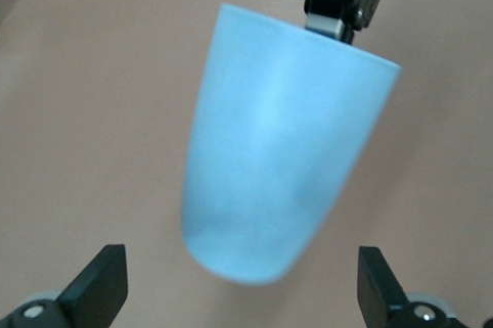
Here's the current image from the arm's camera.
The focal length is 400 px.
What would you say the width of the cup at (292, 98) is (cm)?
About 9.0 cm.
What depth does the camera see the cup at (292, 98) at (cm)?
About 19.3 cm.
